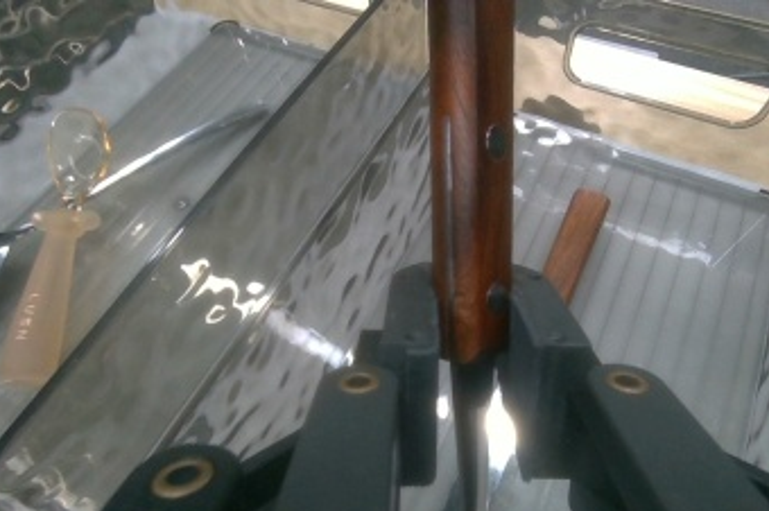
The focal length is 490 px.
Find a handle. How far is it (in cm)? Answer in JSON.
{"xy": [37, 324], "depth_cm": 19.1}
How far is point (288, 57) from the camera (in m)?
0.291
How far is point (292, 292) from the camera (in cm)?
13.9
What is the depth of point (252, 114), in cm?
26.7
